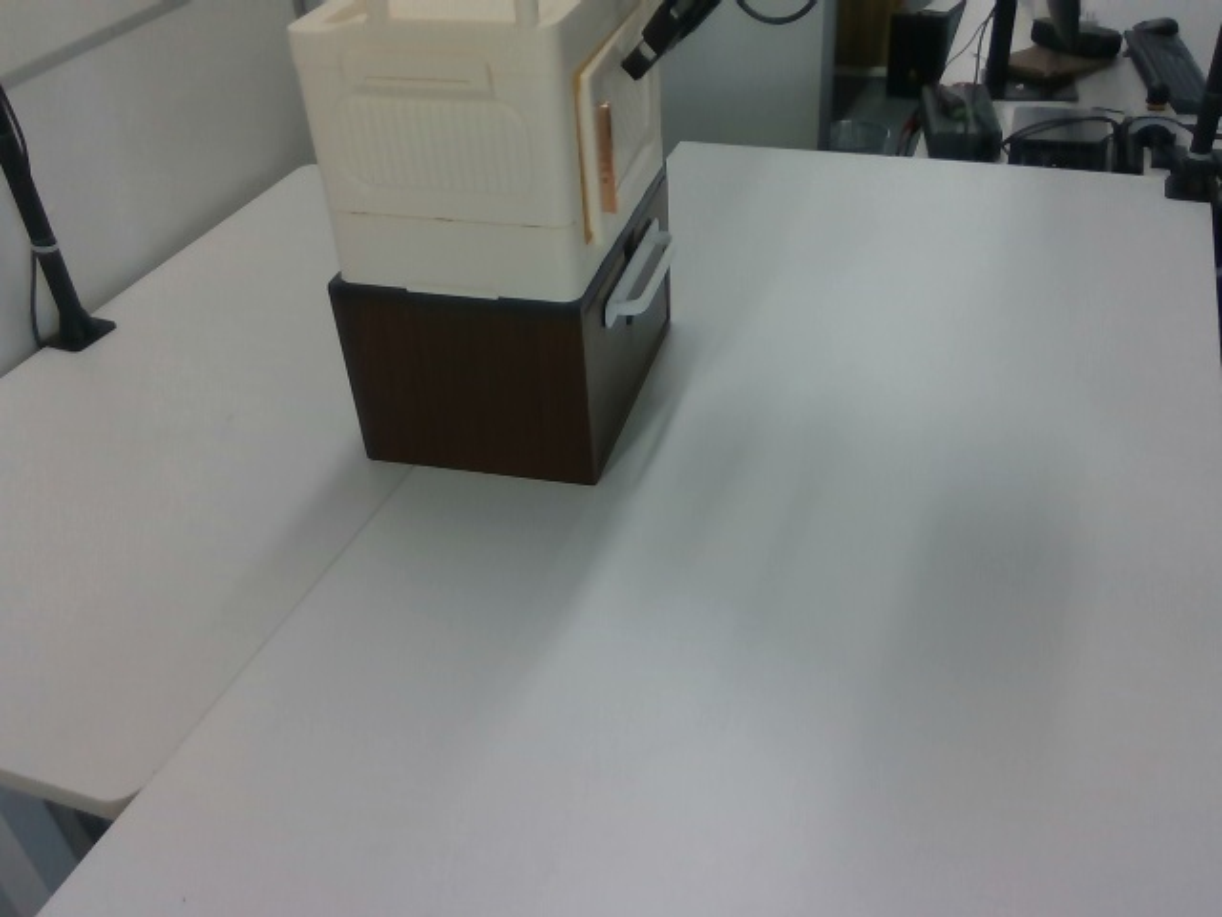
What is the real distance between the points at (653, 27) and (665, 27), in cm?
1.3
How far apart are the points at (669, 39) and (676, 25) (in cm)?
2.3
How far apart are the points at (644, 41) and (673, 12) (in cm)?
7.9
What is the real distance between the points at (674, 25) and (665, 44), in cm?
3.2
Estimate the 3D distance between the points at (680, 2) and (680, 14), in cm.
1.1
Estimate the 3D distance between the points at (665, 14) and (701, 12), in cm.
4.7
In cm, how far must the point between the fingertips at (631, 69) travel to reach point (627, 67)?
0.8
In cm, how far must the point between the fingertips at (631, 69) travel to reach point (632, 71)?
1.4
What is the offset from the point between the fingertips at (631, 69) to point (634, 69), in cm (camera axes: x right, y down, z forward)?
0.3, 0.5, -1.5
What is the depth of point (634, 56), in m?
1.089
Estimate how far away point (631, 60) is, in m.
1.092
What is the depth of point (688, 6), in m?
1.015
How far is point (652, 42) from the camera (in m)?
1.070
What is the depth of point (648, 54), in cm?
108.3
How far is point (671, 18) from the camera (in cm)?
101.4
